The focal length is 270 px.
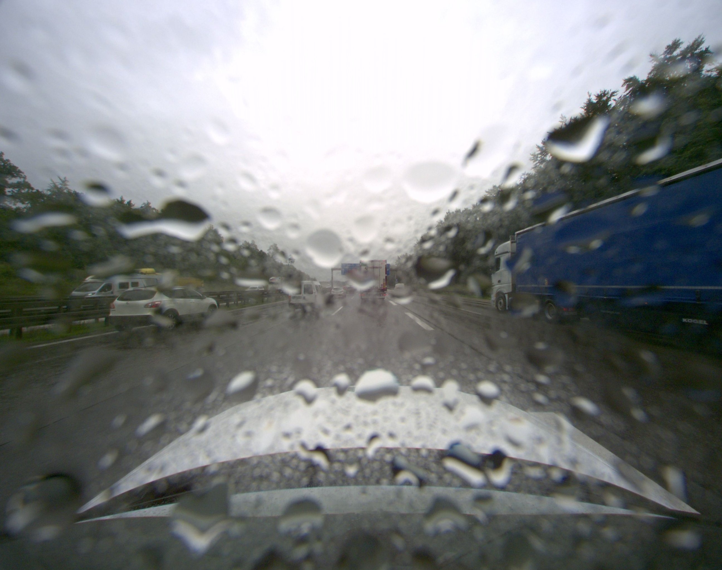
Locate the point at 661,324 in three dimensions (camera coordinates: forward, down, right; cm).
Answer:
(632, 94, 691)

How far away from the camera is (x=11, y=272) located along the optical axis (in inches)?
1224

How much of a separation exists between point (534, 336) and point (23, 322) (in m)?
15.0

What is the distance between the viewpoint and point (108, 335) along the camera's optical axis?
27.9ft

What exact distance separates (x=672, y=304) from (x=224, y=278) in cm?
8643

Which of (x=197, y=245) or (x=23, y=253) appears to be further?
(x=197, y=245)

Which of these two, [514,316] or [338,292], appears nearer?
[514,316]

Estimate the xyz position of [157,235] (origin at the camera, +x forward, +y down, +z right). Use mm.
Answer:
(62485, -10997, -48197)

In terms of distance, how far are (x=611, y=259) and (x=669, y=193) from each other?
2.00m

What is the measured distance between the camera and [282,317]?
15499 mm

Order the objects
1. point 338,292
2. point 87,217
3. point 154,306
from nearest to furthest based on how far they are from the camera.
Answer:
point 154,306 → point 338,292 → point 87,217

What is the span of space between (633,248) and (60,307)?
1904cm

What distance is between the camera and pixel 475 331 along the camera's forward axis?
878cm

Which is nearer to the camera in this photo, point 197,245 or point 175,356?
point 175,356

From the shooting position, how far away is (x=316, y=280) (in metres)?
15.7

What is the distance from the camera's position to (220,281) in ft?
249

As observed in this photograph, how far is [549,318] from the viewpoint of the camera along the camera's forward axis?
10.1 meters

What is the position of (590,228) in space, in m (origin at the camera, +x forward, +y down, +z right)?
(8.43, -1.71, 7.00)

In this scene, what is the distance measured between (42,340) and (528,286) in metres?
17.5

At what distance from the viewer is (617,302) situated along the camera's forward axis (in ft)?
26.4

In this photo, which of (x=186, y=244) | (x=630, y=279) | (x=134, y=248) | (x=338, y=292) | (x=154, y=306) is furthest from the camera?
(x=186, y=244)

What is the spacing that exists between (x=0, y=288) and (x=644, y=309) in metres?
51.3

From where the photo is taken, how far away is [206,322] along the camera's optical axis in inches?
470
